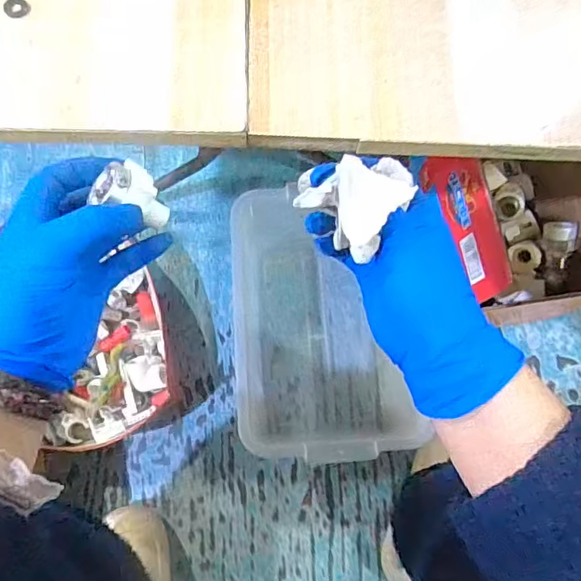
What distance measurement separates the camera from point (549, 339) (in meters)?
0.834

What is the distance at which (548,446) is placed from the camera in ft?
0.821

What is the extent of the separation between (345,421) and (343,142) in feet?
1.589

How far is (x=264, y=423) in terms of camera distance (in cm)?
75.5

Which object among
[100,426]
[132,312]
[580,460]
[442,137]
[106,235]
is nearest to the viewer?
[580,460]

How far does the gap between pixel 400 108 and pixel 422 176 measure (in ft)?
1.283

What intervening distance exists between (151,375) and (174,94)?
450mm

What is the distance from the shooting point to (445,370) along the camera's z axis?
26.5 cm

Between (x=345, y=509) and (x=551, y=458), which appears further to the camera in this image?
(x=345, y=509)

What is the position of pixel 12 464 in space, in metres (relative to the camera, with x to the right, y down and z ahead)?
(-0.124, 0.078, 0.235)

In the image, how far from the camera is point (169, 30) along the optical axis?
15.51 inches

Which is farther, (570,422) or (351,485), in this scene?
(351,485)

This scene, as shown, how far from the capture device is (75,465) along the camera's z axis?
2.372 ft

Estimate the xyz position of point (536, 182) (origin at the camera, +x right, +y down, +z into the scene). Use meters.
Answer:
(0.377, -0.165, 0.802)

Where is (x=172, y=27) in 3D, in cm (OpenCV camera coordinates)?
(-8.9, -19.8, 39.5)

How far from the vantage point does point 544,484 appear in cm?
24.6

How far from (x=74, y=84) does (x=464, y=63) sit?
29.2cm

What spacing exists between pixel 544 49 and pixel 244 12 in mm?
239

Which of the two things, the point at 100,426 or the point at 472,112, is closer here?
the point at 472,112

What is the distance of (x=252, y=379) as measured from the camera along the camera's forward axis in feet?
2.538

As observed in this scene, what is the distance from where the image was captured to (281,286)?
828 mm

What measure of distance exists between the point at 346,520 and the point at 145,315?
41.4cm

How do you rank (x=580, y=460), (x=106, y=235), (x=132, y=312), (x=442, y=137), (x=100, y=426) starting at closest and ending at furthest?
(x=580, y=460) < (x=106, y=235) < (x=442, y=137) < (x=100, y=426) < (x=132, y=312)
